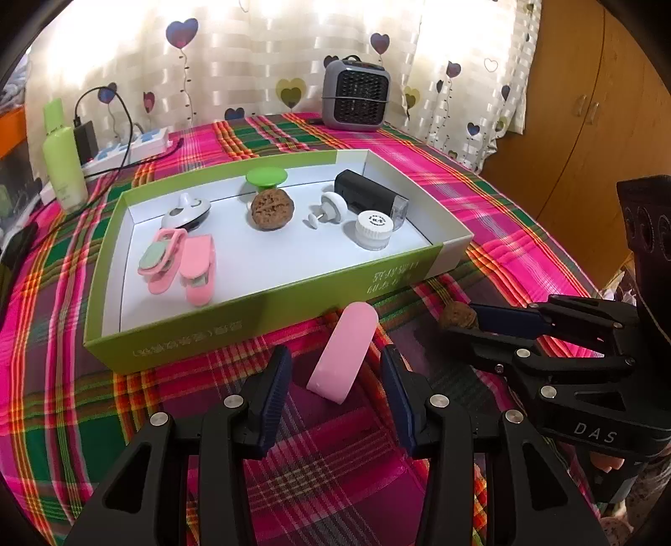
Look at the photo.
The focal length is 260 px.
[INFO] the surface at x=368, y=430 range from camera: 10.7 centimetres
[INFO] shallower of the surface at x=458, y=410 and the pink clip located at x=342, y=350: the surface at x=458, y=410
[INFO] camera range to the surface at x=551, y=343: 15.1 centimetres
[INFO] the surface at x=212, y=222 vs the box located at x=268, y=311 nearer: the box located at x=268, y=311
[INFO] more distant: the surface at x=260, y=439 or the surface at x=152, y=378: the surface at x=152, y=378
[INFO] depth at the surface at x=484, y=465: 9.5 centimetres
